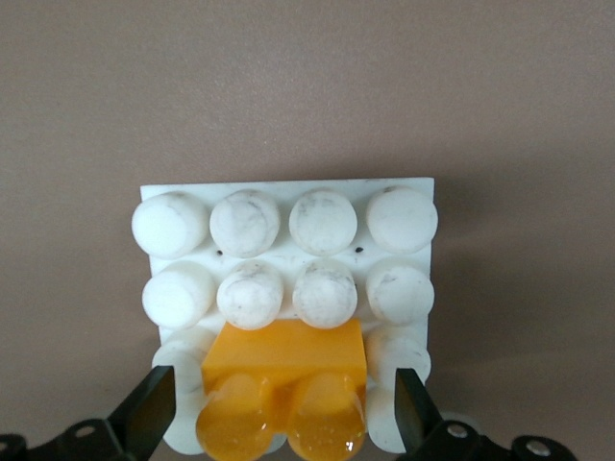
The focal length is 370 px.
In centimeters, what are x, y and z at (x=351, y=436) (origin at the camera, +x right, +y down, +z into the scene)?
(1.4, 6.8, 12.5)

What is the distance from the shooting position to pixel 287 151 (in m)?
0.166

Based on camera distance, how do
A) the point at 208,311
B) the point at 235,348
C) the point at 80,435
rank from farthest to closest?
1. the point at 208,311
2. the point at 235,348
3. the point at 80,435

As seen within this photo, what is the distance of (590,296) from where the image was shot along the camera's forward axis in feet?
0.579

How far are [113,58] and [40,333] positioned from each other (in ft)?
0.463

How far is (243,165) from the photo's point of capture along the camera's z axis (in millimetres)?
168

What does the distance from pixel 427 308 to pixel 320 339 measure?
0.048m

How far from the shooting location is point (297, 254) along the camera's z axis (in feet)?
0.553

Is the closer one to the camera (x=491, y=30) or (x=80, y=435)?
(x=80, y=435)

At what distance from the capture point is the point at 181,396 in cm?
16.4

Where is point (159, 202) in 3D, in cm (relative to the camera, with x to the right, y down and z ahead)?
(-6.3, -1.3, 15.3)

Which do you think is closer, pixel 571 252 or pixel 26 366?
pixel 571 252

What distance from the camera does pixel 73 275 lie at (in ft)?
0.598

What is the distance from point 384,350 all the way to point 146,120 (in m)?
0.146

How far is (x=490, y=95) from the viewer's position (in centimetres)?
15.8

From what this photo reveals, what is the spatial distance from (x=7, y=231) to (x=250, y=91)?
13.6 centimetres

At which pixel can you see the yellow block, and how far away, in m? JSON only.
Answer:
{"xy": [284, 390], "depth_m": 0.139}

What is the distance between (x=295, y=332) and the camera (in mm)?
163
